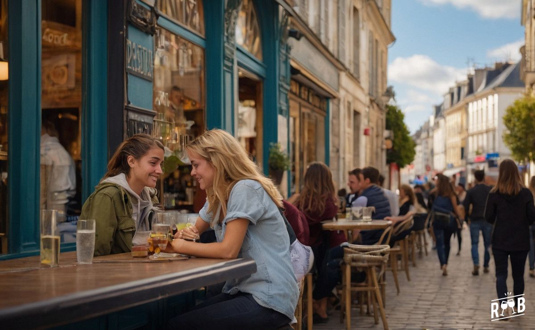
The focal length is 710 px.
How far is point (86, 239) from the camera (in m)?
3.342
